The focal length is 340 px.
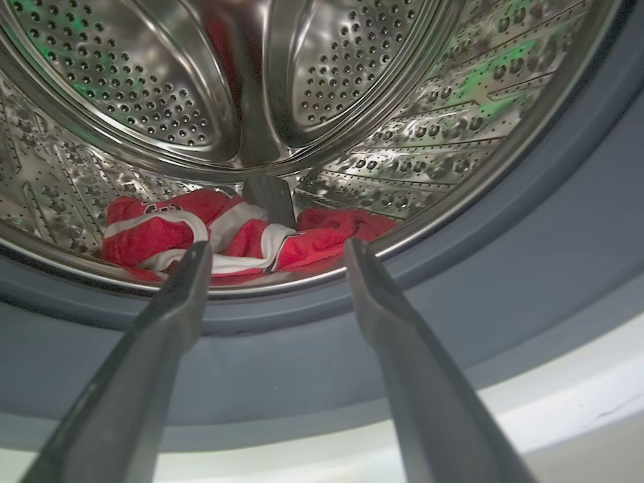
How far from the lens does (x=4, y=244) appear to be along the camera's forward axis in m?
0.151

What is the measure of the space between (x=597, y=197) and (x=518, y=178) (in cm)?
4.0

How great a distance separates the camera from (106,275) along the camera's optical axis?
18.6cm

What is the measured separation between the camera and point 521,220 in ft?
0.573

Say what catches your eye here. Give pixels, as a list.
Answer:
- clothes (232, 236)

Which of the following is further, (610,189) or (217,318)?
(217,318)

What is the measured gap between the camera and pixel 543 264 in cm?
15.9

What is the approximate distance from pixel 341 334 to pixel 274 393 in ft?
0.158

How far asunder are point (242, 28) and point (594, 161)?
37.0cm

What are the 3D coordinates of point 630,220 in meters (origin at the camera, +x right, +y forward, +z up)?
(0.116, 0.135, 0.008)

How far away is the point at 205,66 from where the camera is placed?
15.52 inches

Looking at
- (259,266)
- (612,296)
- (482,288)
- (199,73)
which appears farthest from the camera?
(199,73)

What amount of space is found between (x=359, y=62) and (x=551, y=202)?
1.101ft

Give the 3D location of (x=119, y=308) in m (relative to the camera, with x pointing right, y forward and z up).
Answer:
(-0.112, 0.178, -0.037)

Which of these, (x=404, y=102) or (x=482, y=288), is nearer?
(x=482, y=288)

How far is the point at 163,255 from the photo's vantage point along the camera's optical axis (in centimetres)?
23.7

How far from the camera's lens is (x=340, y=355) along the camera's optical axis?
0.183m

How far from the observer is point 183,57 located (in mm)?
381
